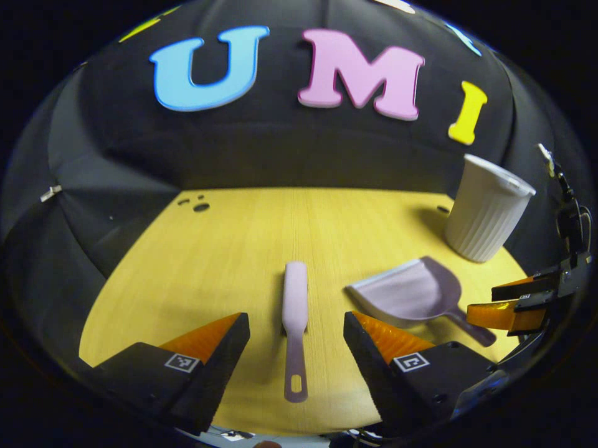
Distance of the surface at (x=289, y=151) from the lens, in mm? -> About 532 millimeters.
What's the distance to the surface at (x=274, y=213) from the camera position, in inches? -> About 20.3 inches.
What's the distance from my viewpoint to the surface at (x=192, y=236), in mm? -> About 435 millimeters.
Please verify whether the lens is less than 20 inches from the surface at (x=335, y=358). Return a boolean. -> True
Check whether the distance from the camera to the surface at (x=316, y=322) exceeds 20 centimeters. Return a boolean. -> True
